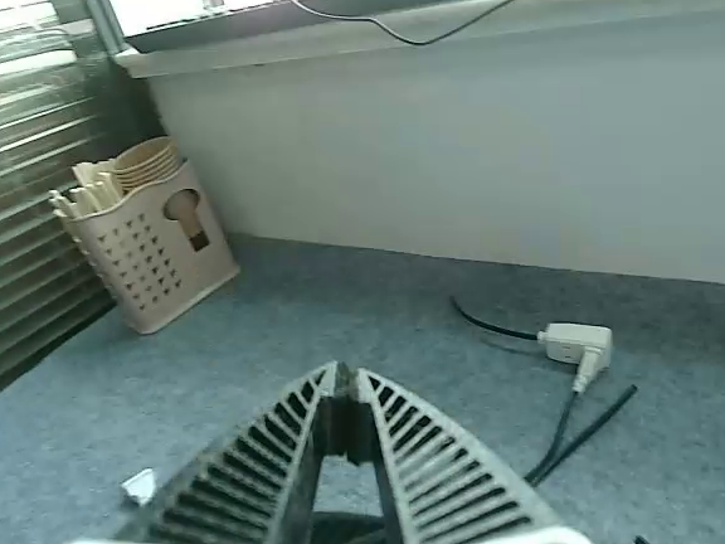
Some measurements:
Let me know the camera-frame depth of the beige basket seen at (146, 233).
64.5 cm
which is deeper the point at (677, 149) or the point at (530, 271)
The point at (530, 271)
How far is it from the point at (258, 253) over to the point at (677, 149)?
49.5 cm
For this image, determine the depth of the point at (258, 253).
74.1 cm
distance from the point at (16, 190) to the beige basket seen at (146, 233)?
18.0 cm
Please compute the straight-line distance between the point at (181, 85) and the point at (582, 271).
53.8 cm
